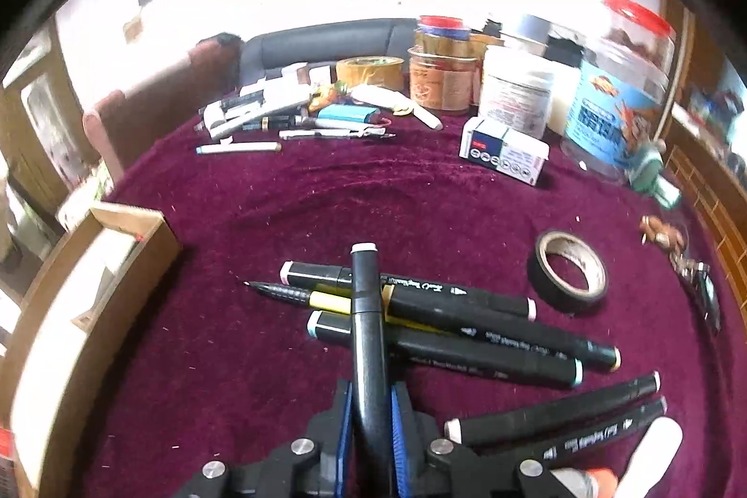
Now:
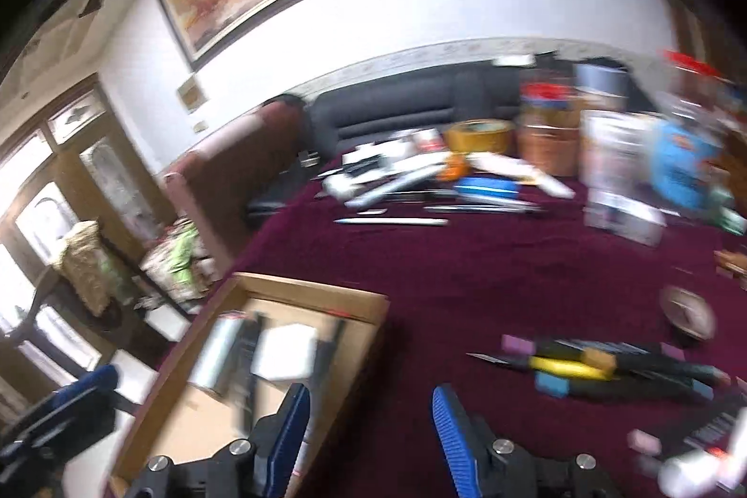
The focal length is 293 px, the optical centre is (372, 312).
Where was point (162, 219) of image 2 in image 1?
[87, 159]
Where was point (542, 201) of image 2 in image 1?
[403, 129]
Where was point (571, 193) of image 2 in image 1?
[444, 123]
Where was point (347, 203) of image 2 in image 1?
[211, 133]
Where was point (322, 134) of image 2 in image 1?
[247, 74]
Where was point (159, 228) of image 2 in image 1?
[85, 168]
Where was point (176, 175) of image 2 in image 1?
[94, 114]
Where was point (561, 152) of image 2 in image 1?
[445, 84]
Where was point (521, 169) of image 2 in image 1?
[395, 100]
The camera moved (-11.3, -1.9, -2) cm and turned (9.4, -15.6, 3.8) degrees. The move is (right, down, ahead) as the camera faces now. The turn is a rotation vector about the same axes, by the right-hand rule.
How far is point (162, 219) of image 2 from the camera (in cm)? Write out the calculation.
Same point in image 1: (87, 159)
Lens distortion: too large to triangulate
Estimated depth ≈ 247.4 cm
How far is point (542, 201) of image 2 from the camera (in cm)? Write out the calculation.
Same point in image 1: (403, 129)
Lens distortion: too large to triangulate
Estimated depth ≈ 30.2 cm
